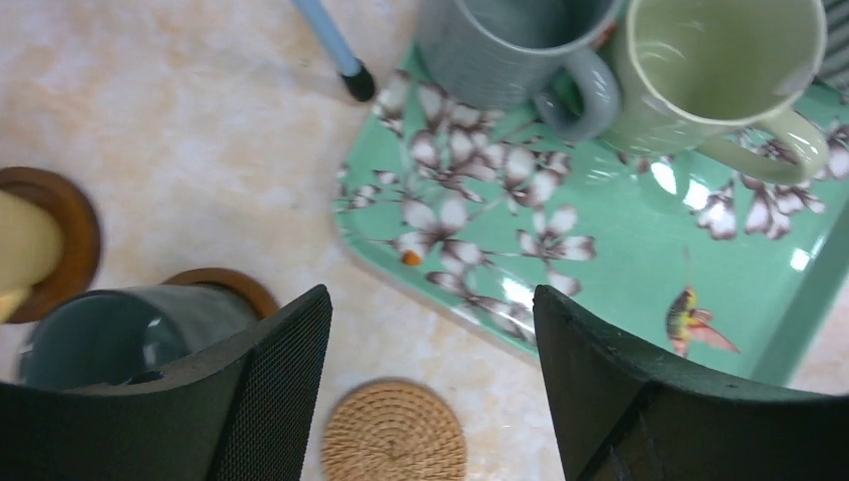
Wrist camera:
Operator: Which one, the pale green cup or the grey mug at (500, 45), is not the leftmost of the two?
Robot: the pale green cup
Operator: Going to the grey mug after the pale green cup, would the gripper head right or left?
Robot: left
